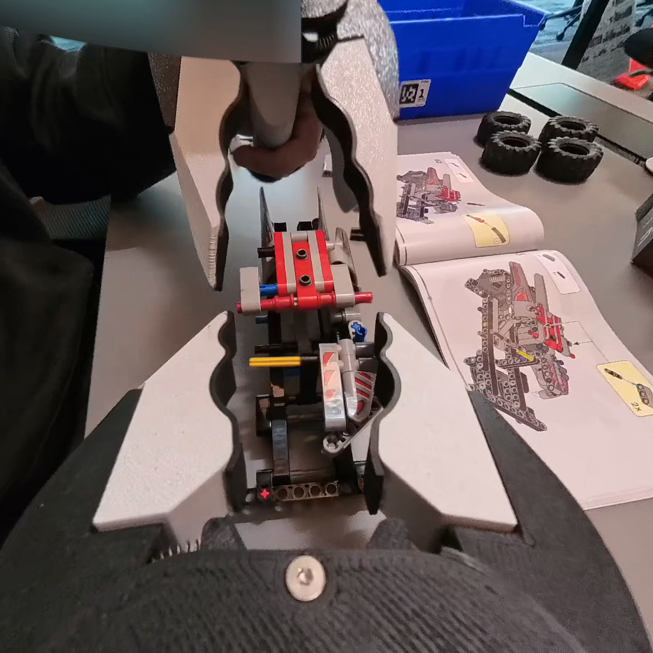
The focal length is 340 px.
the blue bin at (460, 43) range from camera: 43 centimetres.
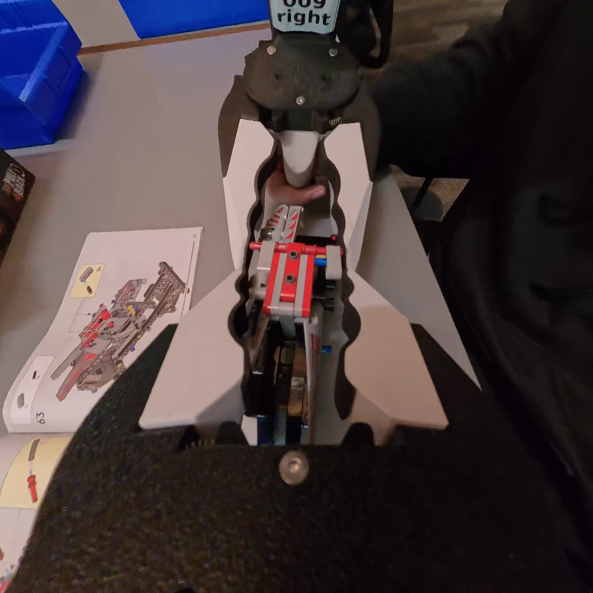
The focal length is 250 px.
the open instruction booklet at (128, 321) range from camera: 23 centimetres.
